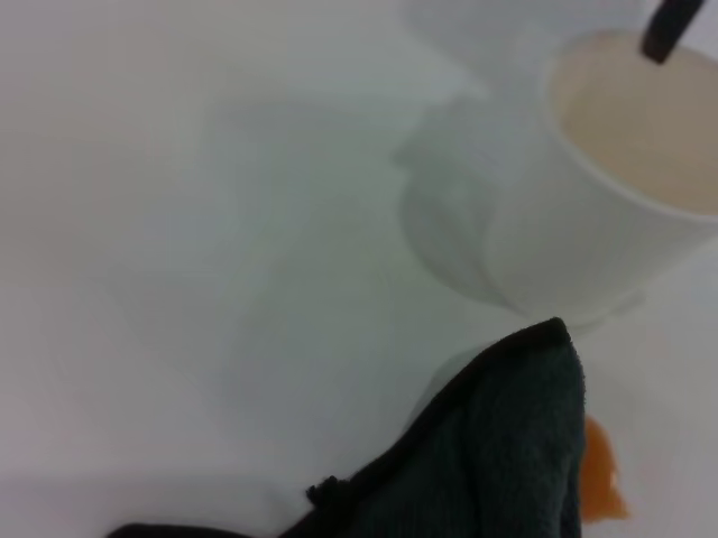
By my estimate, point (334, 49) is 29.0 cm from the camera.
Of point (674, 303) and point (614, 278), the lower depth value goes to point (614, 278).
Between point (63, 235) and point (334, 49), the distance is 13.7 cm.
From where the picture was taken, point (461, 319) is about 23.6 cm away.
Looking at point (187, 93) and point (63, 235), what sits nearer the lens is point (63, 235).
Seen from the camera, point (340, 242) lies at a depth of 24.2 cm.
Measured in 3D, the distance from point (340, 242) to point (614, 278) is 9.1 cm.
